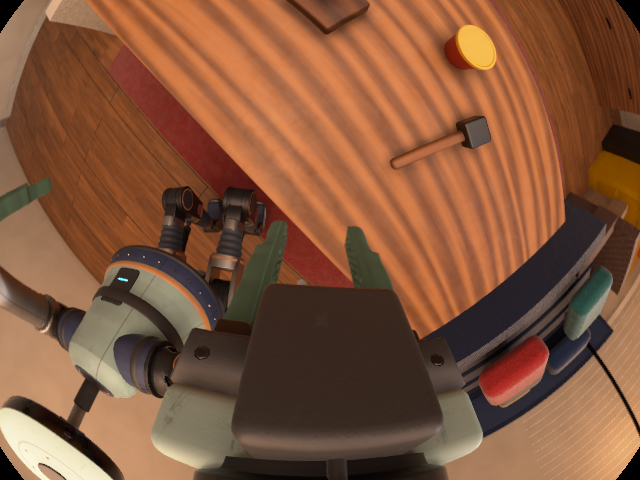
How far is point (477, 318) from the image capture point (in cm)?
118.8

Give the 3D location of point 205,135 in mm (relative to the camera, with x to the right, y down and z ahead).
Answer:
(-612, -558, 1035)

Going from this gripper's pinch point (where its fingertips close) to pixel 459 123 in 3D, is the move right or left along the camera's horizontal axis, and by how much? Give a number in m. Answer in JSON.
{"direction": "right", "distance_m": 0.270}

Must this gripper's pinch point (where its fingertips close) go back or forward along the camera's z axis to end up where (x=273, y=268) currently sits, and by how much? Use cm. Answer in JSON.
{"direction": "back", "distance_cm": 5.8}

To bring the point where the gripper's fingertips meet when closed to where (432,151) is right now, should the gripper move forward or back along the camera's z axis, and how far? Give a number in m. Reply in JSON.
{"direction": "forward", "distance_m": 0.200}

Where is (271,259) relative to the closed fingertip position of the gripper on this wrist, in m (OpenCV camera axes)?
(-0.023, 0.015, -0.052)

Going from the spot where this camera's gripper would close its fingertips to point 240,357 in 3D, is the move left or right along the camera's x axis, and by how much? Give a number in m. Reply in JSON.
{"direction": "left", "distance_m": 0.019}

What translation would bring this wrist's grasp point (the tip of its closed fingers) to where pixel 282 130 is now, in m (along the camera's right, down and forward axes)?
(-0.064, -0.190, 0.204)

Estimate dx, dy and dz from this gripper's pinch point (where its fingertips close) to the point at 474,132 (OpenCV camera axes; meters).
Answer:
(0.293, -0.198, 0.163)

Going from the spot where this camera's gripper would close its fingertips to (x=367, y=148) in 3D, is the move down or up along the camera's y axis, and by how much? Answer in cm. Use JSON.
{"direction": "up", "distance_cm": 16.2}

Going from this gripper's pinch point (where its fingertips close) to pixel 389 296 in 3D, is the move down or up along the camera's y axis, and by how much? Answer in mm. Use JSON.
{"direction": "down", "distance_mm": 17}

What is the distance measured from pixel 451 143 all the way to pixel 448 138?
0.037 feet

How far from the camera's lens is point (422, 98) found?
342mm

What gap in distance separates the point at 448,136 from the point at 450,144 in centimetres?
1.6

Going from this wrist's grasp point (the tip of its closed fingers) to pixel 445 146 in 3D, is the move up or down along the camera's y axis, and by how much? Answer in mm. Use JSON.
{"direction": "up", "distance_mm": 171}

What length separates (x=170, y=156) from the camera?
1082mm

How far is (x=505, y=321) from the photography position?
1.018m

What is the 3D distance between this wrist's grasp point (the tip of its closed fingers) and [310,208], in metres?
0.280

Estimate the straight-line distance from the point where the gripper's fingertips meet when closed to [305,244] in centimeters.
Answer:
118.4

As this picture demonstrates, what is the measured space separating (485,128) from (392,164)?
0.212 meters
